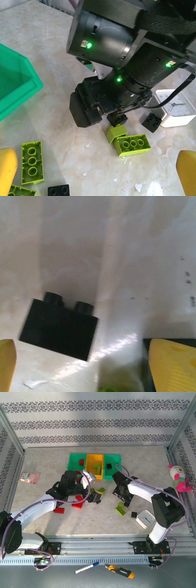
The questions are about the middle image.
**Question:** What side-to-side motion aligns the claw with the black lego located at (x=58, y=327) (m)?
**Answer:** 0.011 meters to the left

